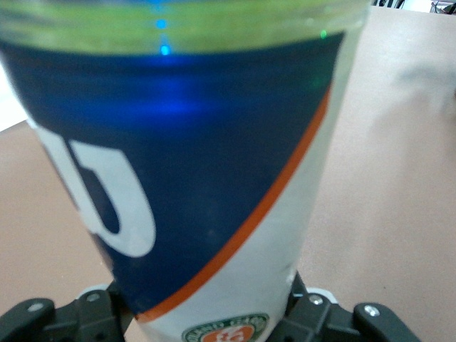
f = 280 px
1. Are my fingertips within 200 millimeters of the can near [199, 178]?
yes
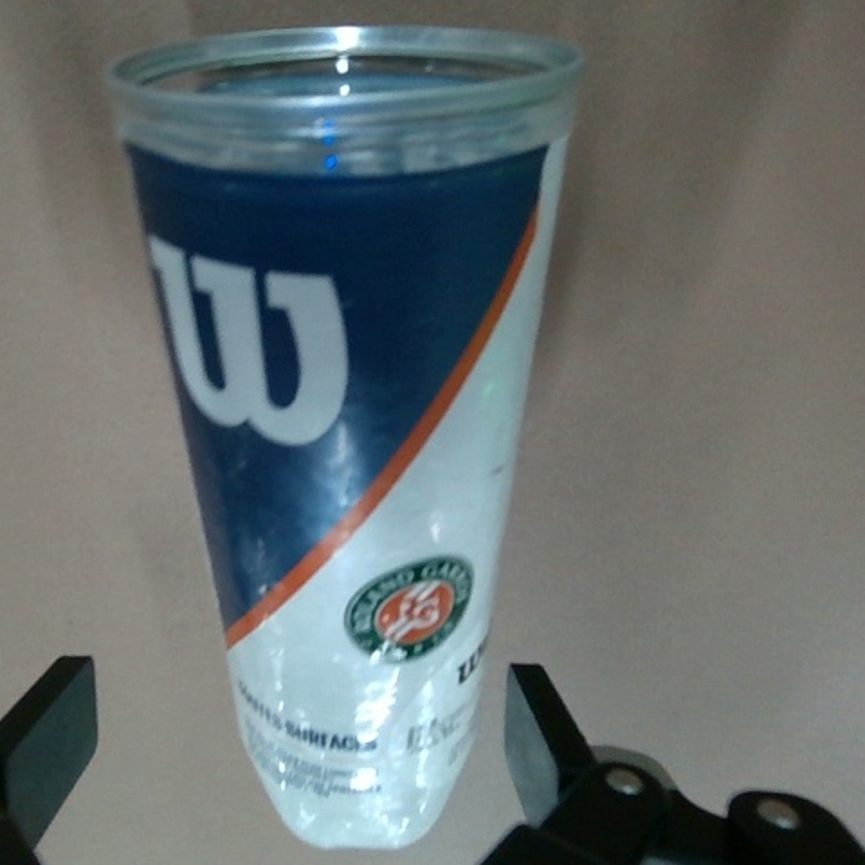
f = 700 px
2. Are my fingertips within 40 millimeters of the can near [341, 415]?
no
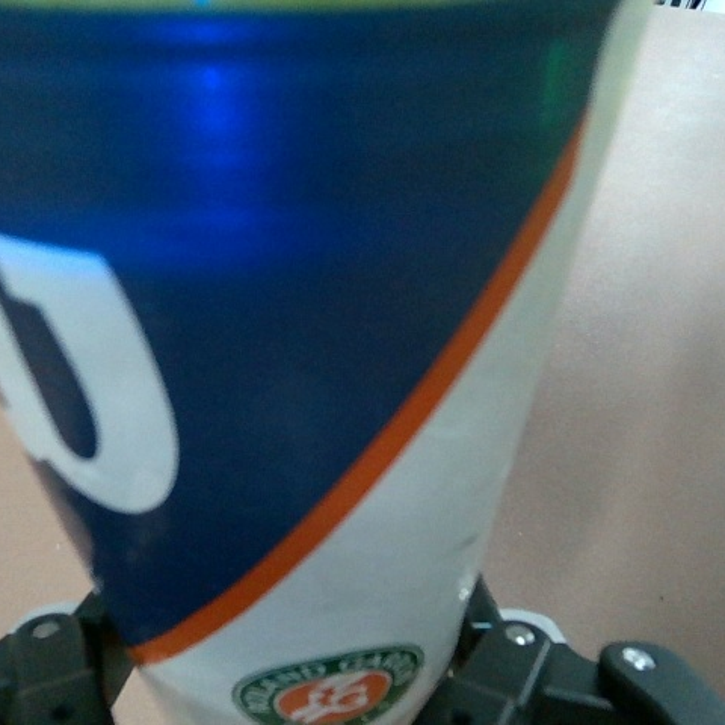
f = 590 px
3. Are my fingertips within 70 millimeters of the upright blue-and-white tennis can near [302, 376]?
no
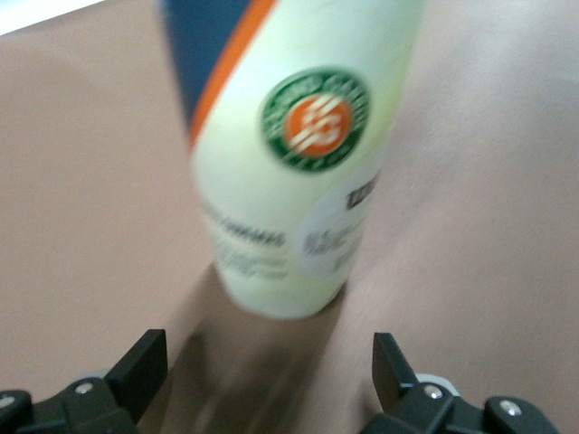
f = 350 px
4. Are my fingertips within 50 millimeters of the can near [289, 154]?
no
